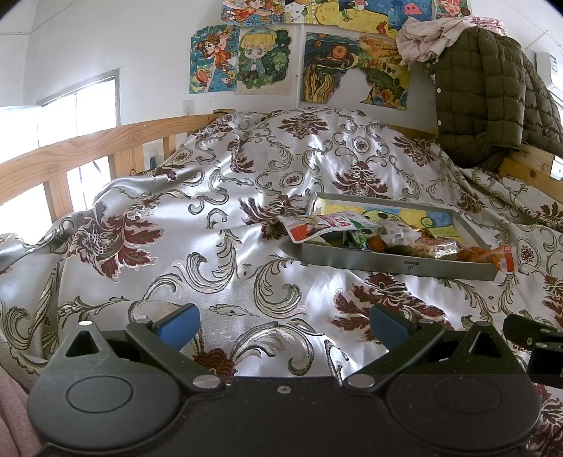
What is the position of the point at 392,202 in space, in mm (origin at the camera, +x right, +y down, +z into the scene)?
(247, -92, 565)

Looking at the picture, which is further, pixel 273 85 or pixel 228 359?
pixel 273 85

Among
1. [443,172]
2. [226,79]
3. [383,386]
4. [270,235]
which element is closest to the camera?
[383,386]

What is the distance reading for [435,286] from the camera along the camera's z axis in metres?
0.346

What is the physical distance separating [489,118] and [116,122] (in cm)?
177.5

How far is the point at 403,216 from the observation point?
1.798 ft

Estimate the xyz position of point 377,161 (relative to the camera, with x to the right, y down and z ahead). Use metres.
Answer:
(0.275, -0.242, 0.721)

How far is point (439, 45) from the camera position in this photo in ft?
2.224

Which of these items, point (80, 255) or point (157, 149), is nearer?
point (80, 255)

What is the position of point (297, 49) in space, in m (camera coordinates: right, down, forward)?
(0.059, -0.896, 0.979)

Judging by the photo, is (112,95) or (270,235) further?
(112,95)

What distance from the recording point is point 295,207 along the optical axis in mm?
559

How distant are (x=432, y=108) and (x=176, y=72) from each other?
130.9 centimetres

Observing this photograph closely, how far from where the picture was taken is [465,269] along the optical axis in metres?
0.340

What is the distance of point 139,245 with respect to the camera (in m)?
0.272

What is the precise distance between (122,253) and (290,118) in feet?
2.401

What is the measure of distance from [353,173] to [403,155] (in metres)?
0.206

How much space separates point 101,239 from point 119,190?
0.156 m

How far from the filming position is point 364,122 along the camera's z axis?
81.0cm

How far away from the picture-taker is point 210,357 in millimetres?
185

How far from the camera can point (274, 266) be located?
338 mm

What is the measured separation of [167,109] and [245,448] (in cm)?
145.9

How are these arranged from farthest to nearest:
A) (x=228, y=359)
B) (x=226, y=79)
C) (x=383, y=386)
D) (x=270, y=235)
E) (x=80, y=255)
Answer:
(x=226, y=79)
(x=270, y=235)
(x=80, y=255)
(x=228, y=359)
(x=383, y=386)
